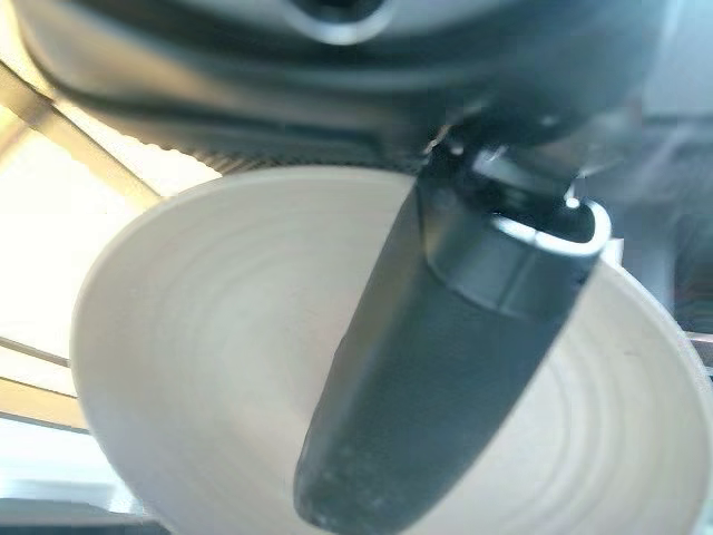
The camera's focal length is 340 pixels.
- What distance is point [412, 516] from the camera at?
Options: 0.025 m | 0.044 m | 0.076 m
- 0.076 m
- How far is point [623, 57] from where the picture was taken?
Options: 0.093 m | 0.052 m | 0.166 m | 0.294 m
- 0.052 m
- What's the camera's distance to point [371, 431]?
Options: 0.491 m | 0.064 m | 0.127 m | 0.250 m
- 0.064 m
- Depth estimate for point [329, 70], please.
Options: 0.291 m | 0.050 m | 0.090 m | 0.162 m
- 0.050 m
